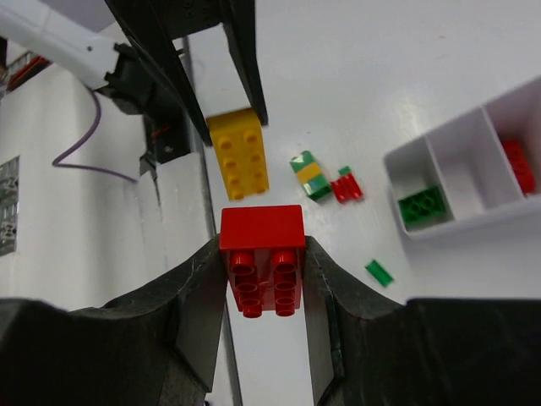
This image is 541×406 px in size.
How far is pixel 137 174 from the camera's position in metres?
0.63

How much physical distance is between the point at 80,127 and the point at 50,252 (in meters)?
0.28

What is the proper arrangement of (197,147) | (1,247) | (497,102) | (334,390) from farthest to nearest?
1. (1,247)
2. (197,147)
3. (497,102)
4. (334,390)

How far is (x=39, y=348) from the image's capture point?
3.6 centimetres

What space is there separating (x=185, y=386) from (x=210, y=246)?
0.05m

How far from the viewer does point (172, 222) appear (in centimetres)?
55.8

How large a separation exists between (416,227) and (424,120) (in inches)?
5.68

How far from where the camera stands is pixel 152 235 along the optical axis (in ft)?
1.90

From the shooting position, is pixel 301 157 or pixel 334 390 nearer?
pixel 334 390

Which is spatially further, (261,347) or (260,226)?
(261,347)

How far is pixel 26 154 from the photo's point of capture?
79.5cm

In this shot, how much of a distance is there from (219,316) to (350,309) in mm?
65

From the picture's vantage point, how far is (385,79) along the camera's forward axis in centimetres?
46.1

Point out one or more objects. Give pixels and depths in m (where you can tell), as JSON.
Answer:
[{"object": "tray", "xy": [439, 230], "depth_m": 0.341}, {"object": "red brick", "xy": [516, 165]}, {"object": "green brick", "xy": [423, 206], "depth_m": 0.373}]

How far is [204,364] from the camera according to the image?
0.325ft

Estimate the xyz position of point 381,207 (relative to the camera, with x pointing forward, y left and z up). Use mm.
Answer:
(427, -134, -8)

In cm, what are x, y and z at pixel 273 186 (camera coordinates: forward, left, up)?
(49.8, 0.6, 2.2)

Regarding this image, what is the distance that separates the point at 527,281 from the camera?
0.35m
